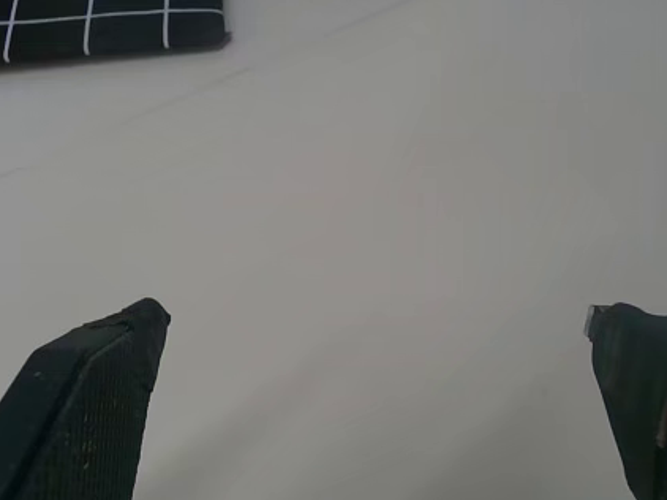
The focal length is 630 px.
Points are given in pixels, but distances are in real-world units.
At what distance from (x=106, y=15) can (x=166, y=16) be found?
3.1cm

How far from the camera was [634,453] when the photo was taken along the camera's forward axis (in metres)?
0.084

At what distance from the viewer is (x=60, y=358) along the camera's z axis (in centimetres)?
7.2

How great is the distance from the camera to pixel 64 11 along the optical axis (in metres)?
0.318

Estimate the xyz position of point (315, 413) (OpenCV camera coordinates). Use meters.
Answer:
(-0.005, 0.046, 0.174)

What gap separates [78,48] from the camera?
1.018 ft

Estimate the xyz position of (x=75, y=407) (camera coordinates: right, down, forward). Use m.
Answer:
(-0.028, 0.017, 0.067)

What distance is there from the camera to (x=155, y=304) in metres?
0.103

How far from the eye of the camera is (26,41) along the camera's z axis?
309 mm

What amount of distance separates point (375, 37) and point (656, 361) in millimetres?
287

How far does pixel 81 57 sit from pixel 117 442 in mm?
307

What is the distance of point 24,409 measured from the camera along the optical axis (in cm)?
6.4

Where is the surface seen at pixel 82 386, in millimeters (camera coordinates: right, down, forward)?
(-28, 15, 69)

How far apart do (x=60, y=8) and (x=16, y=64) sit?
0.139ft

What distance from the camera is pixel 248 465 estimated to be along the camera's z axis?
15.9 centimetres

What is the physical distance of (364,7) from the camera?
0.356 m

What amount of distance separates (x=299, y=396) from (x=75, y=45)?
22.8cm

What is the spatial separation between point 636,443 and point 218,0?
304 millimetres
